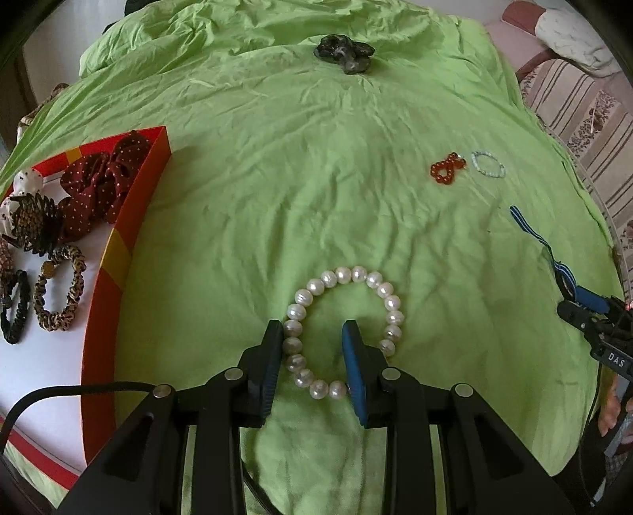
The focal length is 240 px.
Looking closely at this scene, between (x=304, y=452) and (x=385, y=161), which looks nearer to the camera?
(x=304, y=452)

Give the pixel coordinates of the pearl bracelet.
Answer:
(292, 328)

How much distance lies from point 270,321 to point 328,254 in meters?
0.053

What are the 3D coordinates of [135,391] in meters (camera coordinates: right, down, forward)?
(-0.092, 0.065, 0.087)

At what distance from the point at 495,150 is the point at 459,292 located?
0.921 feet

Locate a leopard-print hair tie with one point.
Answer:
(63, 289)

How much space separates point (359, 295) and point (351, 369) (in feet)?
0.164

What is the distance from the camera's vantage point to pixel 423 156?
0.211 meters

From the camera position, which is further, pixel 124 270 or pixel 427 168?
pixel 427 168

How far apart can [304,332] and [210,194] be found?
0.112 m

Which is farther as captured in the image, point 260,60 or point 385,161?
point 260,60

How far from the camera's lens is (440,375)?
110mm

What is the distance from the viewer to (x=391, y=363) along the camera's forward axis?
11.3 centimetres

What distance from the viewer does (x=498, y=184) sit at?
0.216m

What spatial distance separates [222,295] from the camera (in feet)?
0.399

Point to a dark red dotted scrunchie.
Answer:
(103, 182)

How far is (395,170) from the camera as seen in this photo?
0.190 metres

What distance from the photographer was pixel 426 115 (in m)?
0.264

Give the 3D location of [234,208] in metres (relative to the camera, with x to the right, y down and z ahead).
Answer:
(-0.052, -0.037, 0.150)

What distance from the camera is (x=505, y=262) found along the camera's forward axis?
156 millimetres

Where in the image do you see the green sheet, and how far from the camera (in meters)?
(277,190), 0.161 meters

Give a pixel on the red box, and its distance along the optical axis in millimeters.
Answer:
[119, 246], 105 millimeters
